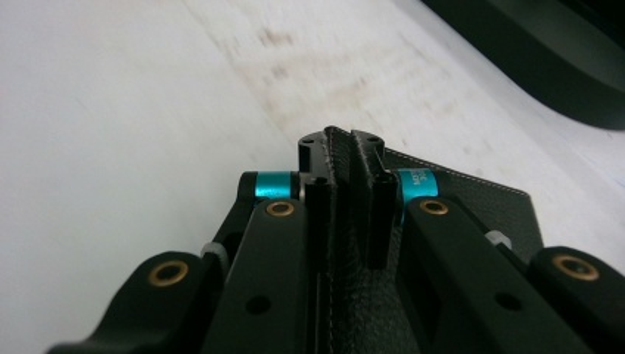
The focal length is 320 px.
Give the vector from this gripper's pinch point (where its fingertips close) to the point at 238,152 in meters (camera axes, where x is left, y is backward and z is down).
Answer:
(0.046, -0.047, -0.018)

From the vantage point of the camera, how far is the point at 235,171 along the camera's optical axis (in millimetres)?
154

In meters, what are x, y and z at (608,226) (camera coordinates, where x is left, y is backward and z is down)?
(-0.163, -0.176, 0.027)

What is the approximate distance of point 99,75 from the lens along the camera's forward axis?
6.60 inches

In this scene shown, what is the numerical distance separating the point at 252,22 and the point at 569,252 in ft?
0.68

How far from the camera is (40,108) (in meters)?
0.15

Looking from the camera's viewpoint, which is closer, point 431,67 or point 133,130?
point 133,130

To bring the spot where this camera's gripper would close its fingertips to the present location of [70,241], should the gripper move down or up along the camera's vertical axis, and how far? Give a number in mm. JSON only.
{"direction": "down", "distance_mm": 19}

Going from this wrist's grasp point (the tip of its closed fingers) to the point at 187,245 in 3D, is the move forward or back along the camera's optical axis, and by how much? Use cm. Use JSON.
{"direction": "forward", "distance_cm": 2.1}

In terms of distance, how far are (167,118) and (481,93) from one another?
0.19 m

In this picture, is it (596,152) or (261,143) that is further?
(596,152)

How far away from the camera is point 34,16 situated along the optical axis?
18.0cm

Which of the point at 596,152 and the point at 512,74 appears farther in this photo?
the point at 512,74

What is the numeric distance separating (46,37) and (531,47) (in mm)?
289

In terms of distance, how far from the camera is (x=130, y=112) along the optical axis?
0.525ft

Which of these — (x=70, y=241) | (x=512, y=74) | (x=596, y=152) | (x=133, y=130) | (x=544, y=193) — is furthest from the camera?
(x=512, y=74)

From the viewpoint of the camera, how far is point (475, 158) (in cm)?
18.3

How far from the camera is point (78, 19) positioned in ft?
0.60

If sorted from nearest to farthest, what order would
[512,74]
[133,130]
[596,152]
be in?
[133,130] < [596,152] < [512,74]

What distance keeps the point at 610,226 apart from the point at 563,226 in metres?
0.03

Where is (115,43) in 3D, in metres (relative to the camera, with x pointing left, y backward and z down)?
(0.111, -0.180, -0.075)

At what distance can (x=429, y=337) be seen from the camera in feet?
0.22

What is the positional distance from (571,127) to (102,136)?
278 mm

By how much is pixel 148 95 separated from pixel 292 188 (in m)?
0.12

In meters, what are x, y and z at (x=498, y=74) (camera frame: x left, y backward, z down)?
(-0.132, -0.224, -0.072)

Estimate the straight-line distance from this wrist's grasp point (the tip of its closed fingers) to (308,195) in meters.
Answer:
0.02

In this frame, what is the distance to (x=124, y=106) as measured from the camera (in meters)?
0.16
